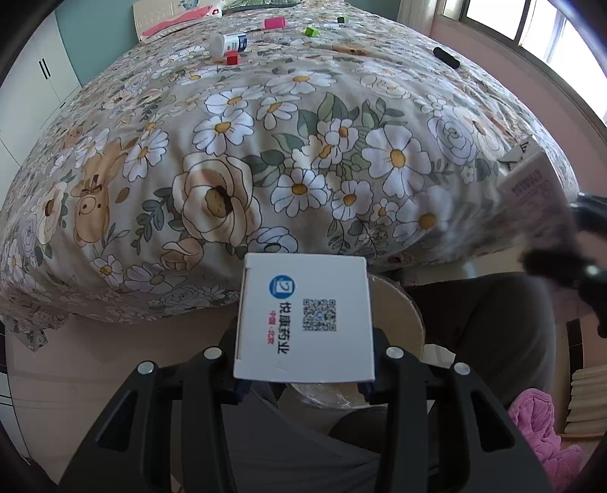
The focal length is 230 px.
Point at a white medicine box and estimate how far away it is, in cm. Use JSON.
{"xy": [304, 315], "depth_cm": 6.9}
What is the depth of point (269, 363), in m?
0.061
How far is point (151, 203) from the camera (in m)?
0.185
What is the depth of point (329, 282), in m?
0.075
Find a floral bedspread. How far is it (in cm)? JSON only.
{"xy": [344, 141], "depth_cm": 19.9}
